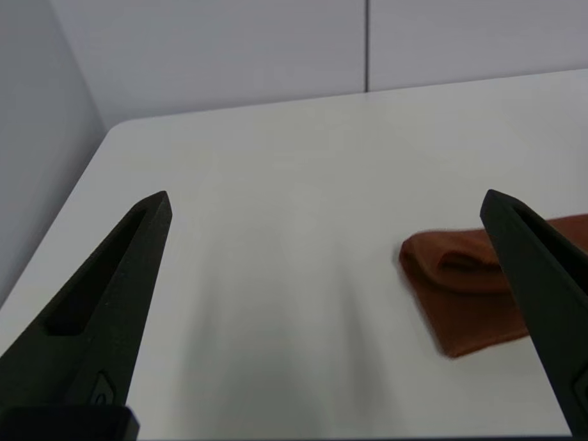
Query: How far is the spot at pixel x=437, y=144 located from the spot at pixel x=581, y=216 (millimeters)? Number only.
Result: 182
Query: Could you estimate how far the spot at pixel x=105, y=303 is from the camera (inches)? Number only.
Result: 3.1
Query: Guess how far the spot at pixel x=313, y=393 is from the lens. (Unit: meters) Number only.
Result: 0.269
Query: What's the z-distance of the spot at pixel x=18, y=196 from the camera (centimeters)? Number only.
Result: 42.2
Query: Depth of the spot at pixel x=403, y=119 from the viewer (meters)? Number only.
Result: 0.533
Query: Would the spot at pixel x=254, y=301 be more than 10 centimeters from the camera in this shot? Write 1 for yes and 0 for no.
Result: 1
